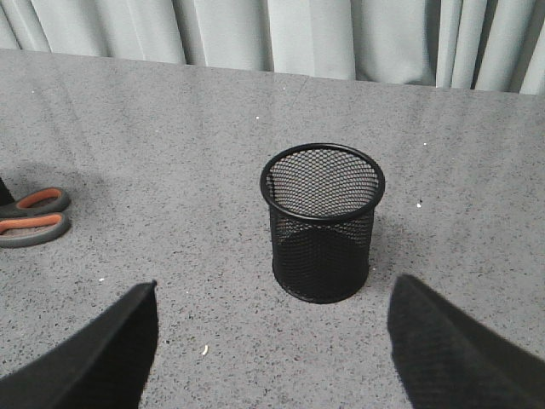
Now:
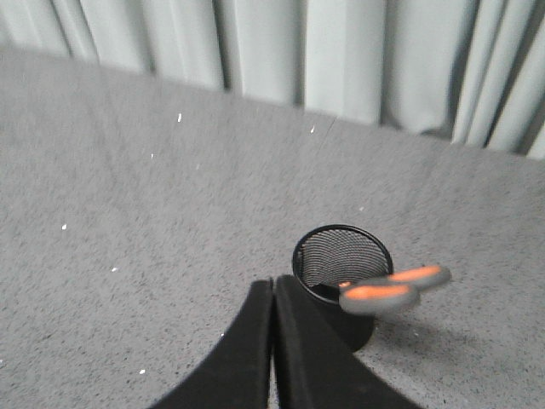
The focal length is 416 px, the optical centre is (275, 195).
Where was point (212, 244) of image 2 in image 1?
[174, 202]
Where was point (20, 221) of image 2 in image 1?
out of view
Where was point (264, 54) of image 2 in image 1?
[225, 15]
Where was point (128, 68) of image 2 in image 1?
[81, 55]
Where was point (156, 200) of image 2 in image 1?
[108, 165]
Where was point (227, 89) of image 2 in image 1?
[190, 63]
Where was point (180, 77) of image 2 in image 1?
[138, 56]
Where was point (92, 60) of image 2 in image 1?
[43, 52]
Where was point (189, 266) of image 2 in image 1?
[146, 225]
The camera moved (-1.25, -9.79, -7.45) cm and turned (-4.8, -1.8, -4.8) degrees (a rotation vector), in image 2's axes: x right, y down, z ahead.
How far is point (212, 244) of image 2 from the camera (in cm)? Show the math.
Match in image 1: (174, 202)
Lens distortion: small
With the camera's turn undone = (174, 202) rotated by (4.8, 1.8, 4.8) degrees = (189, 159)
Parallax in y = 159 - 244 = -85 px
Pixels from centre = 159 - 195 = -36 px
Depth = (focal length · move down - pixels from centre · move ahead) / parallax = (416 · (-9.79) - (-36) · (-7.45)) / (-85) = (-4072.64 - 268.2) / (-85) = -4340.84 / (-85) = 51.1 cm
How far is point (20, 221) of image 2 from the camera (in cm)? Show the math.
Match in image 1: out of view, so can't triangulate
Depth ≈ 53.7 cm
